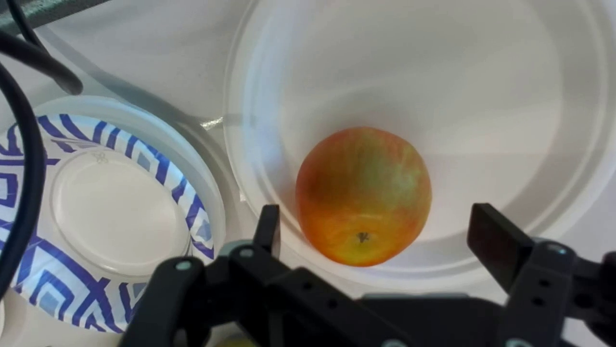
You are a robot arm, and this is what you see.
Question: How far would I have to move to get from the white plate at column 481, row 86 to the blue-patterned paper plate at column 115, row 207 in a straight line? Use a full sentence.
Answer: A string stretched from the white plate at column 481, row 86 to the blue-patterned paper plate at column 115, row 207 would measure 249 mm.

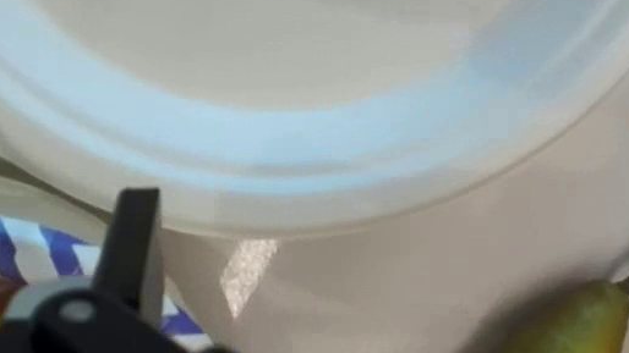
Question: How far would I have to move to get from the white plate at column 296, row 169 to the spot at column 278, row 321 in a straight line? Use a full sentence.
Answer: A string stretched from the white plate at column 296, row 169 to the spot at column 278, row 321 would measure 49 mm.

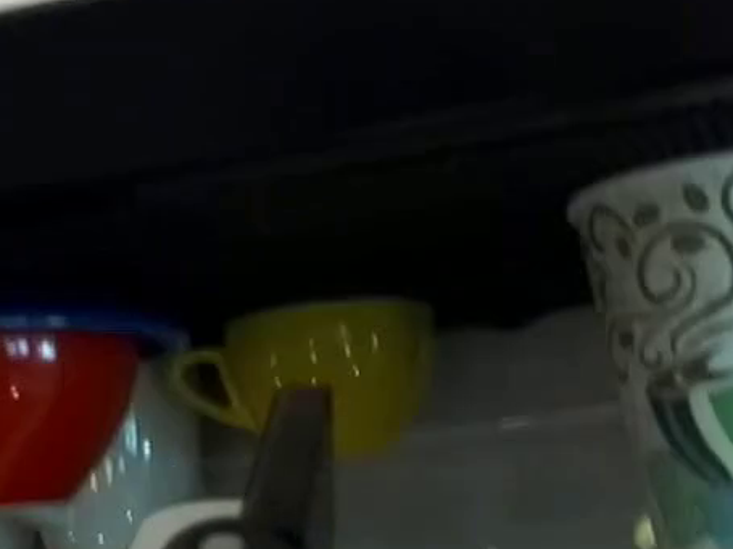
Question: How far would I have to move to get from the shelf board at column 360, row 74 to the small yellow cup at column 360, row 364 in a straight line? Use a full sentence.
Answer: A string stretched from the shelf board at column 360, row 74 to the small yellow cup at column 360, row 364 would measure 245 mm.

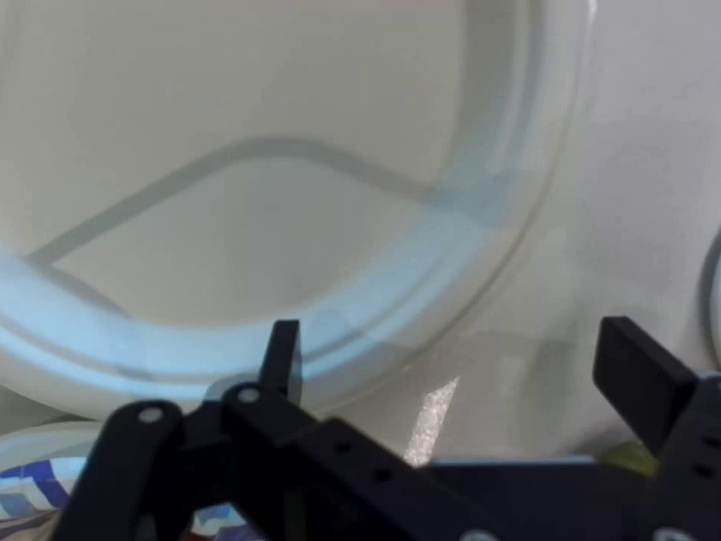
Question: How far would I have to move to get from the white plate at column 240, row 241 to the spot at column 95, row 495 in a straight line? Use a full sentence.
Answer: A string stretched from the white plate at column 240, row 241 to the spot at column 95, row 495 would measure 99 mm.

